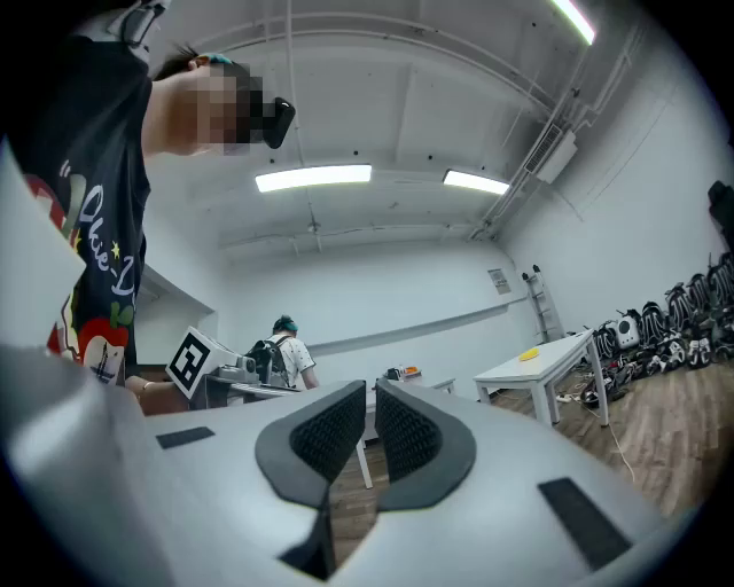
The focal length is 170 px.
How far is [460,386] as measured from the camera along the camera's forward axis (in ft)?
7.408

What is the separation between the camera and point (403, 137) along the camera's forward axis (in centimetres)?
172.5

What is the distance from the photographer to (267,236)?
247.6 centimetres

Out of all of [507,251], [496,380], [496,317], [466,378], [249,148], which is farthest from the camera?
[507,251]

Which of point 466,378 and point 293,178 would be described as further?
point 466,378

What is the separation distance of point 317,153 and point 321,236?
1251mm

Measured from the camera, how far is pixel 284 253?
2.873 m

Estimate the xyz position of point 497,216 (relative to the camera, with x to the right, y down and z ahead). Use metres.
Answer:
(2.570, -1.528, 2.821)

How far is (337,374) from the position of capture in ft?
7.292

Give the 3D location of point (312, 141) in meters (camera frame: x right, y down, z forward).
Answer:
(-0.665, -1.811, 1.633)

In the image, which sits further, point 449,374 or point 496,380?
point 449,374

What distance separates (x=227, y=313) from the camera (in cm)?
230.7

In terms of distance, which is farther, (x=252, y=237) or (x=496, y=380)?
(x=252, y=237)

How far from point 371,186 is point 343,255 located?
120.4 cm

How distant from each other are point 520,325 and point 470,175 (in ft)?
9.457

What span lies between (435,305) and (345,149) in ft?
8.437

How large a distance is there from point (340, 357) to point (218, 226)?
110.58 inches

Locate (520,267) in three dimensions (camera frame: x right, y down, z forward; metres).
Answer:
(3.330, -0.548, 3.065)

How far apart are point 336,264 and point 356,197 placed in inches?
43.45

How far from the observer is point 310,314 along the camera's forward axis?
96.82 inches

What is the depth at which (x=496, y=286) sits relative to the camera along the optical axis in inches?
116.49

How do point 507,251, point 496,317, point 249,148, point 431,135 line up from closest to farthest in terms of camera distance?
point 249,148 → point 431,135 → point 496,317 → point 507,251

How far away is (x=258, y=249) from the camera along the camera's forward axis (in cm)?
265.3
